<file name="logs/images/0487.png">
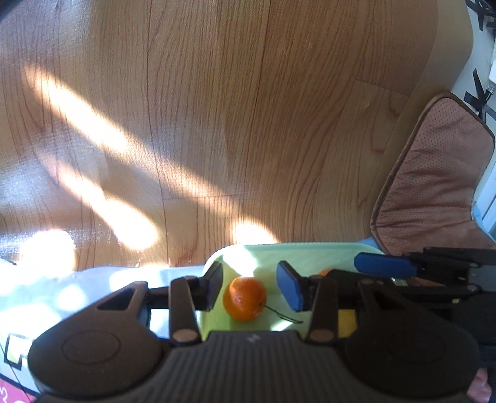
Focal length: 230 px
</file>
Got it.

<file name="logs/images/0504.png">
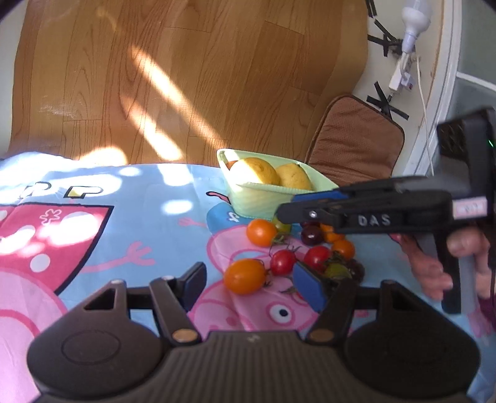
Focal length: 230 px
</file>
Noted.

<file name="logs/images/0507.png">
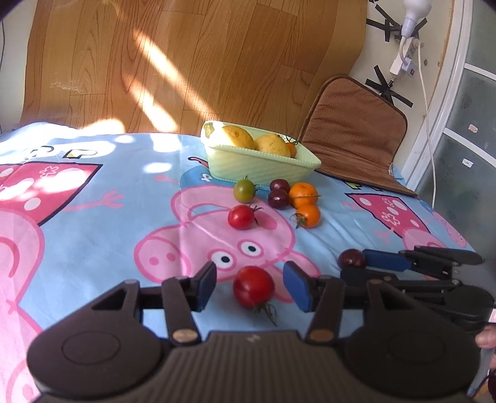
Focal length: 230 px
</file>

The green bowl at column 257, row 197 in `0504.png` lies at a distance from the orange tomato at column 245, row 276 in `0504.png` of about 4.7 inches.
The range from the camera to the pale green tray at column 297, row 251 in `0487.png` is 8.0 inches.
